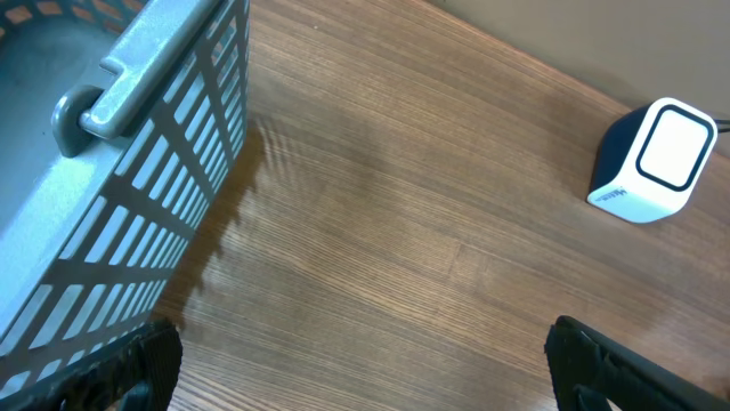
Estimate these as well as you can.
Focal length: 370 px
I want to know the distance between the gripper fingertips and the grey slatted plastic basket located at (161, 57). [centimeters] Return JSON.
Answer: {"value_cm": 10.3}
